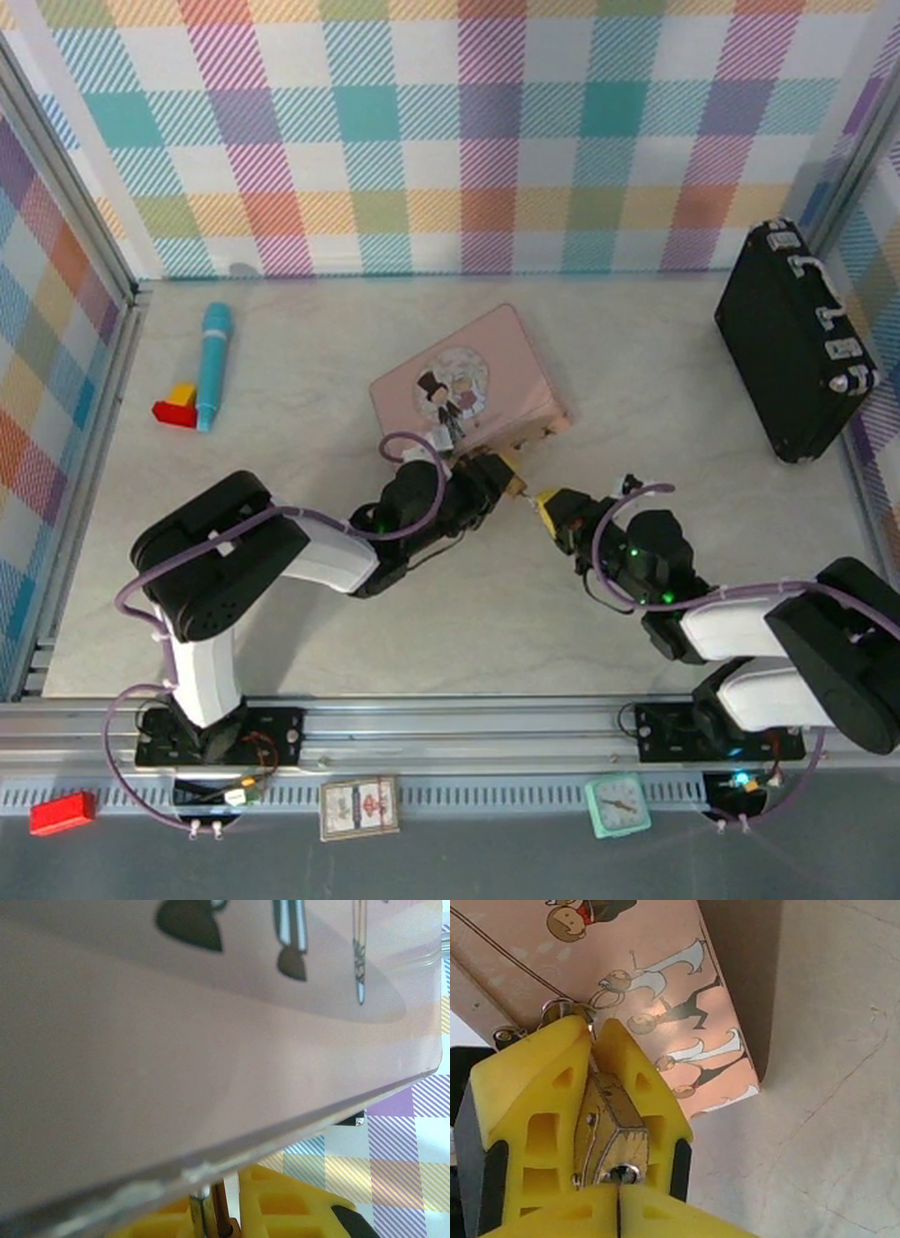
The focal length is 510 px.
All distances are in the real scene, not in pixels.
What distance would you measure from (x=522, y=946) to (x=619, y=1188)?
7.7 centimetres

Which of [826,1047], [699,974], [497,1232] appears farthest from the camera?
[826,1047]

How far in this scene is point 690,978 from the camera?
0.553ft

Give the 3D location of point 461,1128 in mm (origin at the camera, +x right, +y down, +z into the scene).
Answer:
(-66, 19, 153)

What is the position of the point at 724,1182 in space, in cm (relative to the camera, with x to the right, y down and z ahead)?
(3.1, 7.2, 34.4)

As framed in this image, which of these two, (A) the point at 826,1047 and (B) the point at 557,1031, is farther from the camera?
(A) the point at 826,1047

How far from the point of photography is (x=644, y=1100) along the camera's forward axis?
0.457ft

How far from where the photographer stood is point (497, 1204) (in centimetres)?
12.8

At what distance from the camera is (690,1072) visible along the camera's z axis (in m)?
0.219

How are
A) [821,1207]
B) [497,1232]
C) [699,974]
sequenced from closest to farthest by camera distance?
1. [497,1232]
2. [699,974]
3. [821,1207]

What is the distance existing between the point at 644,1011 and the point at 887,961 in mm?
81

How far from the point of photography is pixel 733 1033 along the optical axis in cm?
20.6

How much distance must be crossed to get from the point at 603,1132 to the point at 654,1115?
0.065 feet

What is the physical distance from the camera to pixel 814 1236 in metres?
0.246

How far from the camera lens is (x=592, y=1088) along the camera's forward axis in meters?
0.133

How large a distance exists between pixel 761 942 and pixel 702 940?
4.10 inches

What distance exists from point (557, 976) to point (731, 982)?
0.160m

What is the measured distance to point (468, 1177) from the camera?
5.66 inches

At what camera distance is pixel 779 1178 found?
271 mm

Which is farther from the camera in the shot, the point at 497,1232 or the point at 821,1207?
the point at 821,1207

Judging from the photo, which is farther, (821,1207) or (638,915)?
(821,1207)

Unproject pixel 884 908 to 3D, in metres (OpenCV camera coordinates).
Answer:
(0.068, -0.053, 0.172)

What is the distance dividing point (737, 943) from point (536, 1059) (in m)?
0.171
